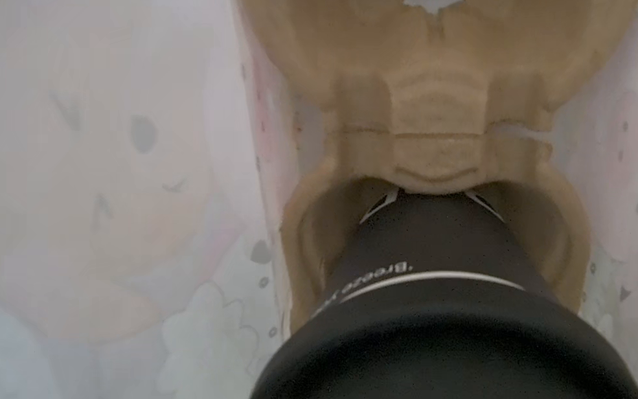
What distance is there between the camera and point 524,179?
0.434 ft

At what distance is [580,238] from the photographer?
0.142 m

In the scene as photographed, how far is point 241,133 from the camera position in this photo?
7.49 inches

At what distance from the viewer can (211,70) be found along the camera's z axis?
0.184 m

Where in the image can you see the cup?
(425, 265)

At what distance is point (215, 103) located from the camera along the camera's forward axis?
0.618 ft

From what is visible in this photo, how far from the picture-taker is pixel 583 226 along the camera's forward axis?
0.142m

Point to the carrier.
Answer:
(425,30)
